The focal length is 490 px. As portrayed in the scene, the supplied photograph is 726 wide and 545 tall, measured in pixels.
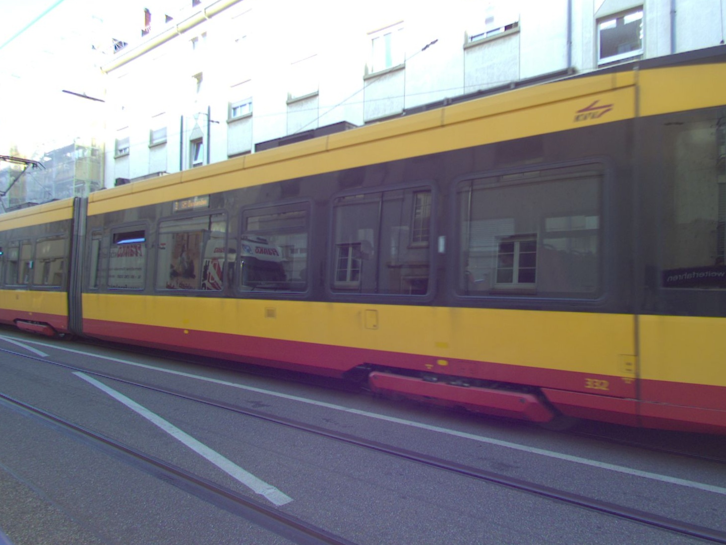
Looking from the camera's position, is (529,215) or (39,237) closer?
(529,215)

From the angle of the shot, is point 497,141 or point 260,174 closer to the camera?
point 497,141

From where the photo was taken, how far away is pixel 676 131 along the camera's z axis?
3865 millimetres

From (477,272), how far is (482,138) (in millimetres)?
1316

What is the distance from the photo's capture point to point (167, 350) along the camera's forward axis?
8487 mm

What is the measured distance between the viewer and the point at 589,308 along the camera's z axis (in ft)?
13.9

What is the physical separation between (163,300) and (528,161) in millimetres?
6388

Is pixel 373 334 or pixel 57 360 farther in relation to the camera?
pixel 57 360

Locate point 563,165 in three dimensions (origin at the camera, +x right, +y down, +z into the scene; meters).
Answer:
(1.82, -0.95, 4.48)

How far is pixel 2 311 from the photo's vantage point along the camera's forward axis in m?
13.4

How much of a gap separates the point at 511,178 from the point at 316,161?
267cm

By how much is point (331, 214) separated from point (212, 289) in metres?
2.56

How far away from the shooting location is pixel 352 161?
593 centimetres

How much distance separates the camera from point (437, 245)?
7.56m

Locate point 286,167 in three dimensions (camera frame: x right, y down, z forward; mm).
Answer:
(-1030, -1388, 6666)

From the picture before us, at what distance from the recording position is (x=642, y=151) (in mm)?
4010

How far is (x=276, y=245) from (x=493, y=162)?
3.26 metres

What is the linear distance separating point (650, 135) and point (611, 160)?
12.9 inches

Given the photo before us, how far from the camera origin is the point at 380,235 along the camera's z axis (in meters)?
5.72

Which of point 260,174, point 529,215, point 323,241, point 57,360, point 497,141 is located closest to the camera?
point 529,215

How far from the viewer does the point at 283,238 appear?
6.53 metres

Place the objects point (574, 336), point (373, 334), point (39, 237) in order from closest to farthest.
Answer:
point (574, 336) → point (373, 334) → point (39, 237)

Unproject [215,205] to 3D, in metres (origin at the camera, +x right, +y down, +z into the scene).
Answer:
(-2.24, -1.00, 7.52)
